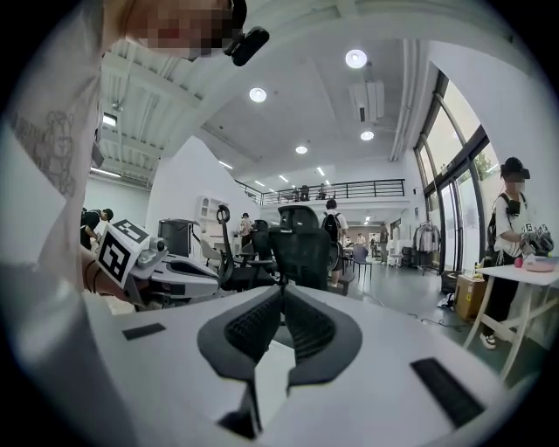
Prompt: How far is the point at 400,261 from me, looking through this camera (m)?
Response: Estimated at 3.862 m.

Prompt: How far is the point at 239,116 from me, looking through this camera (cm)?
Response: Approximately 438.5 cm.

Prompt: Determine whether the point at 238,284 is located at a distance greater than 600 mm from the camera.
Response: Yes.

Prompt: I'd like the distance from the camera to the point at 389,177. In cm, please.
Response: 473.0 cm, roughly.

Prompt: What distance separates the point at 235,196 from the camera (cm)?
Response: I'd say 472.2 cm.

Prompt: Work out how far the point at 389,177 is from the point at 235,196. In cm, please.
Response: About 650.4 cm.

